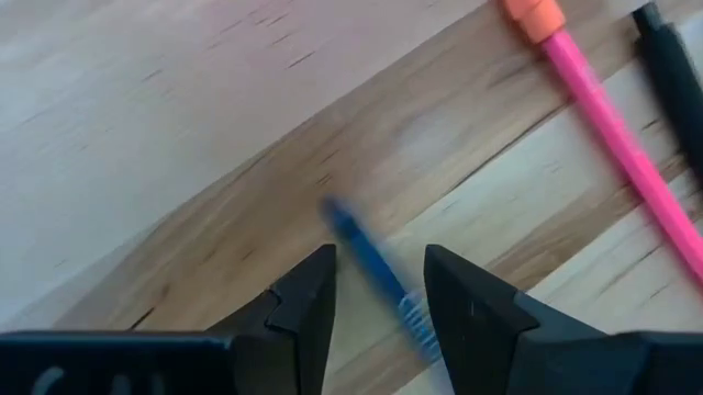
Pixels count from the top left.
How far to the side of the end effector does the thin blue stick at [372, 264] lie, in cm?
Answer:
Maybe 0.4 centimetres left.
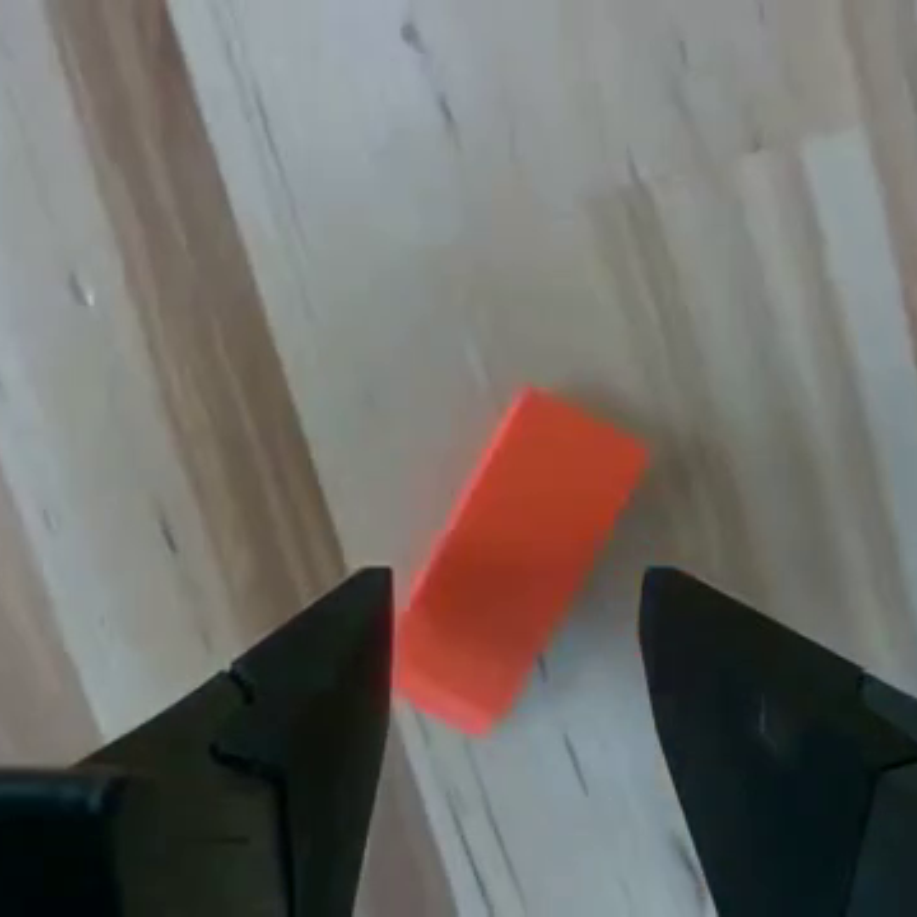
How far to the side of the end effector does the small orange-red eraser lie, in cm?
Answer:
Maybe 0.2 centimetres left.
